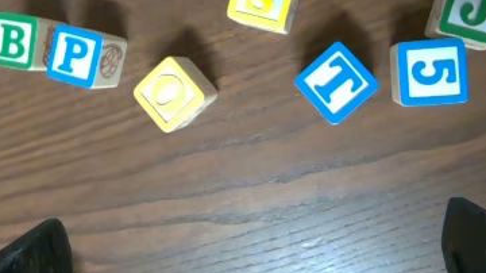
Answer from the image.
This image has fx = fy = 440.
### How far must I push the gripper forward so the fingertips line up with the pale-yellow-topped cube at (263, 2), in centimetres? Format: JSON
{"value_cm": 14.4}

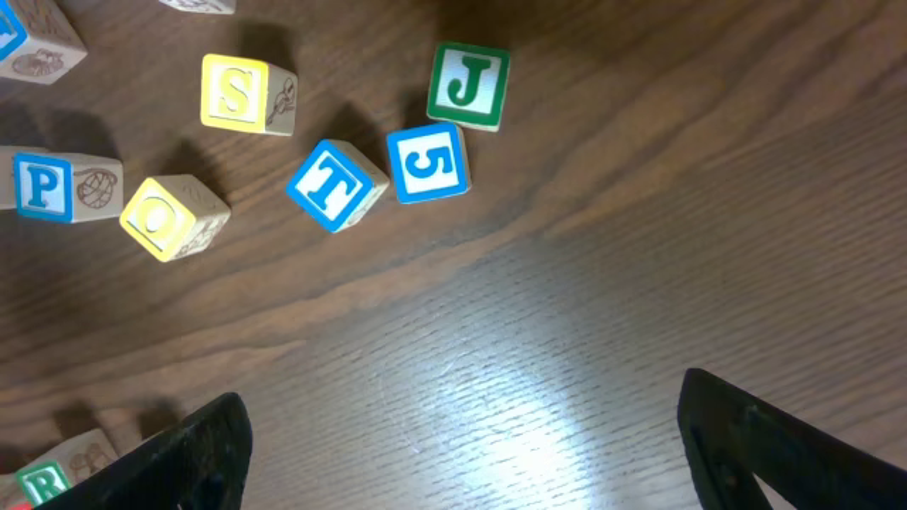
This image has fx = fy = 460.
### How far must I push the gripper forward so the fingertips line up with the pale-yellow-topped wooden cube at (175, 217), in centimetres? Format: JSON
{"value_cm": 12.6}

